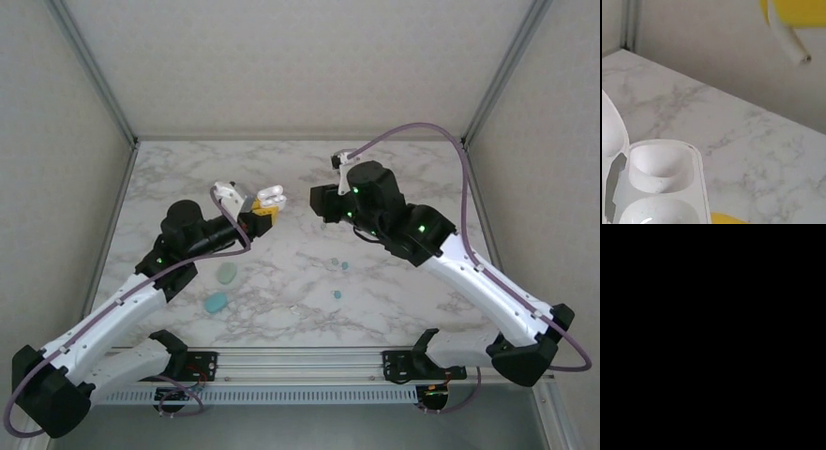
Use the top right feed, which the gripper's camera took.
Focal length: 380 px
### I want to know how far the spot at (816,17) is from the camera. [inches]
4.9in.

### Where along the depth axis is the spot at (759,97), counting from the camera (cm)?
83.8cm.

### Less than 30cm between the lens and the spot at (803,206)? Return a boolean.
False

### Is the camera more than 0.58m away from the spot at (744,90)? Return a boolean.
True

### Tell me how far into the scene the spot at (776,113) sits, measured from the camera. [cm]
83.4cm.

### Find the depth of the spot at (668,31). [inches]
34.5in.

